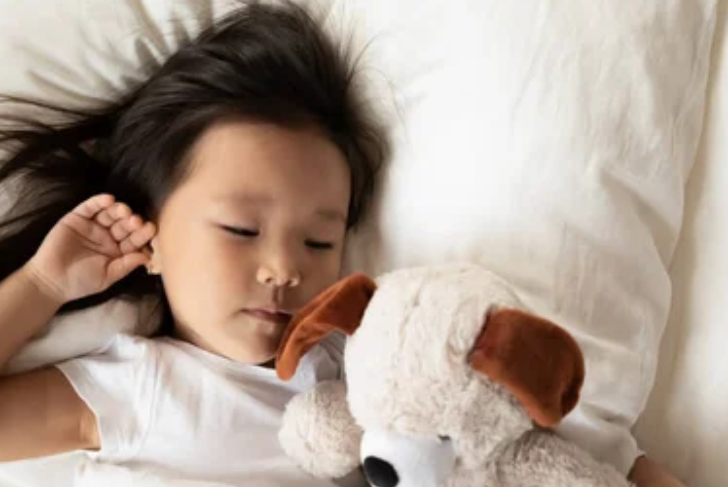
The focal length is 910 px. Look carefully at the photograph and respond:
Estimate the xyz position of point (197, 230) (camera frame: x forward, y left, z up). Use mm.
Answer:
(858, 155, 11)

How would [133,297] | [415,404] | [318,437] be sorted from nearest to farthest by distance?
[415,404] → [318,437] → [133,297]

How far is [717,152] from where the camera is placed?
880 mm

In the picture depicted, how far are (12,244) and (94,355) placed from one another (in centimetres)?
14

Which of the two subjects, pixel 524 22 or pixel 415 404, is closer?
pixel 415 404

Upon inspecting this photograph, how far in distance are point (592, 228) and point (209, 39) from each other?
1.44 feet

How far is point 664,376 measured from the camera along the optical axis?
885mm

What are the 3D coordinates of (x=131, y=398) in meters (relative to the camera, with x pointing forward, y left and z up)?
(0.89, 0.23, -0.15)

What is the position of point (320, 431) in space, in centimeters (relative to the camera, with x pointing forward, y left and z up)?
(79, 4, -16)

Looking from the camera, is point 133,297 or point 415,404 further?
point 133,297

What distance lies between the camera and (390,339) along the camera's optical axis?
66 centimetres

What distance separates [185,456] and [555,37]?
53 cm

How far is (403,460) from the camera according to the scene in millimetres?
662

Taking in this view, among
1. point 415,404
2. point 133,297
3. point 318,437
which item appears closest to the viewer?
point 415,404

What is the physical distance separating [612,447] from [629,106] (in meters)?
0.31

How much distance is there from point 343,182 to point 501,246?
0.17 m

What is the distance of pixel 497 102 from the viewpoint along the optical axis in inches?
33.4

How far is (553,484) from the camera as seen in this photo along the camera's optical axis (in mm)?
751

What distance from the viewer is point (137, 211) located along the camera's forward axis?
0.96 m

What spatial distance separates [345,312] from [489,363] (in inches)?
5.1

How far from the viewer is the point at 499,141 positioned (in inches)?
33.1

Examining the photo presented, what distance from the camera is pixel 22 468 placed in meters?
0.98

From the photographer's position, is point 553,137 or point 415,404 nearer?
point 415,404
